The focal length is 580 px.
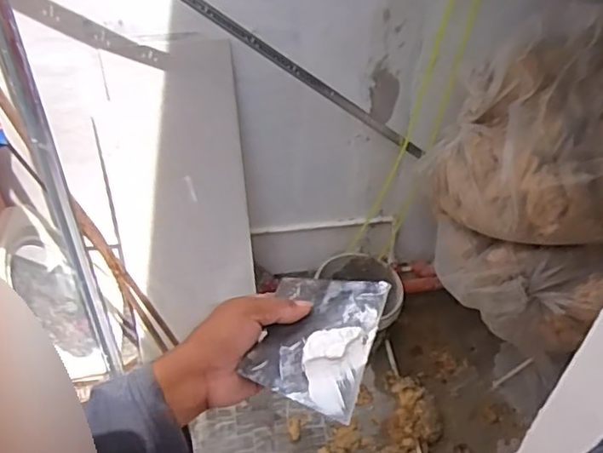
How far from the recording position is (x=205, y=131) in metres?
2.129

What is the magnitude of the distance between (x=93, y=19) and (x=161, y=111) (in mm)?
376

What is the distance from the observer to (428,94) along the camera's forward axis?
2140 millimetres

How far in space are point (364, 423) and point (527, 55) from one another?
144.7 centimetres

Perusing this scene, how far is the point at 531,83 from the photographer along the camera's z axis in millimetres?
1804

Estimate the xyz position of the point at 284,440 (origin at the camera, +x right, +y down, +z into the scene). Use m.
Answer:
(-0.066, 0.811, 2.215)

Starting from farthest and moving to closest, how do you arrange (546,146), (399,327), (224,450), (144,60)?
(399,327)
(224,450)
(144,60)
(546,146)

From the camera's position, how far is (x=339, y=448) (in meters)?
2.189

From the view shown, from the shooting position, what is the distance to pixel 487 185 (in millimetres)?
1799

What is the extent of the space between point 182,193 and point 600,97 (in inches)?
57.76

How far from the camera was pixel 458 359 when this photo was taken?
2.602m

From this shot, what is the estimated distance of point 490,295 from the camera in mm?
1850

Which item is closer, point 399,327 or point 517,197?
point 517,197

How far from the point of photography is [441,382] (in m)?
2.546

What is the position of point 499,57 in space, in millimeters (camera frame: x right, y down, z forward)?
(616, -526, 1819)

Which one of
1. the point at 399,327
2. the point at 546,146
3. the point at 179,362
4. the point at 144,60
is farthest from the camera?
the point at 399,327

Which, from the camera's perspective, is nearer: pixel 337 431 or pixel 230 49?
pixel 230 49

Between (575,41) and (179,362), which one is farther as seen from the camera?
(575,41)

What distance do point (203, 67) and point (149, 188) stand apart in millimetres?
544

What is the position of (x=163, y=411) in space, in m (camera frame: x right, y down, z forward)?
(-0.111, 0.149, 0.469)

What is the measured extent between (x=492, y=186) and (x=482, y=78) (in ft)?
1.143

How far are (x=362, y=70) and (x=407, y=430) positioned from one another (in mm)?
1352

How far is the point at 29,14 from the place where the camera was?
68.89 inches
